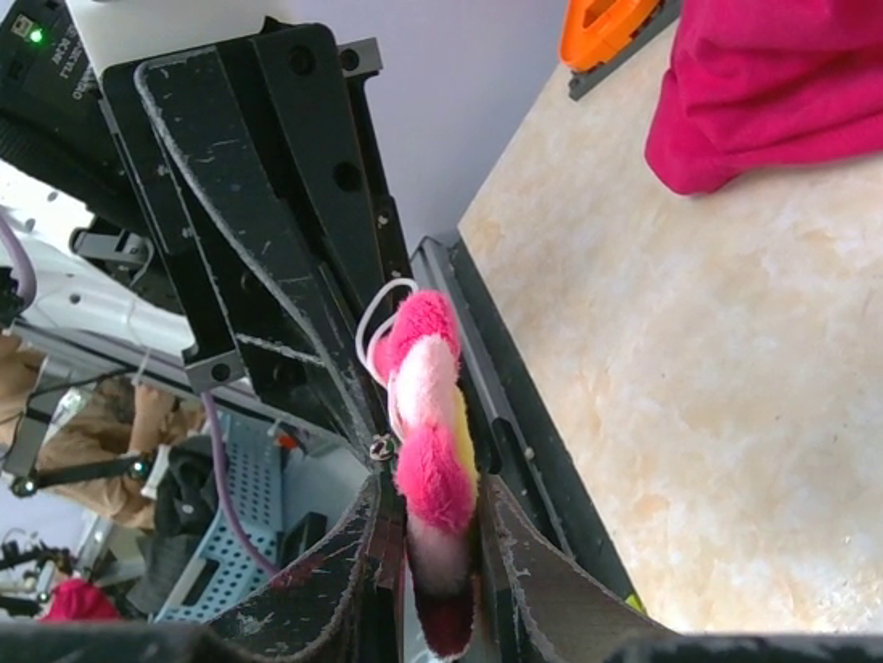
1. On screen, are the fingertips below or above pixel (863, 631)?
Above.
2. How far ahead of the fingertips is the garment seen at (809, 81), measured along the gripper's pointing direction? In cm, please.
25.0 centimeters.
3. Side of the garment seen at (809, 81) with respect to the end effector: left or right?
Right.
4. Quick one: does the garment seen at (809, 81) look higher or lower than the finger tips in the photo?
Higher.
